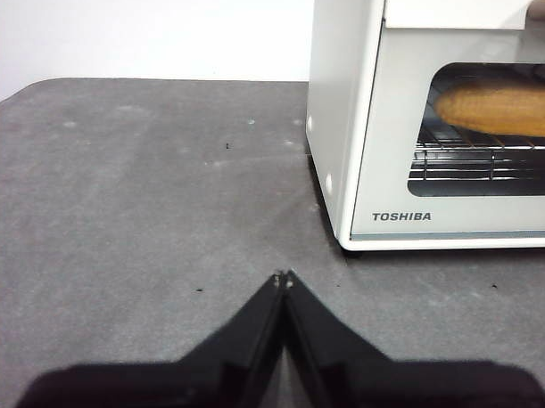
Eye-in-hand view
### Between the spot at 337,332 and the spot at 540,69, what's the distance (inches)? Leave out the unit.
8.7

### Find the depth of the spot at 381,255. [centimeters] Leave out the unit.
32.2

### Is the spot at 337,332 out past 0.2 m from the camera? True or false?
False.

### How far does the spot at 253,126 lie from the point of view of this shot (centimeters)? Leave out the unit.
54.4

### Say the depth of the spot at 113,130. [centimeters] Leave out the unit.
52.3

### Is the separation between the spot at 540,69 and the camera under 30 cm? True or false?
True.

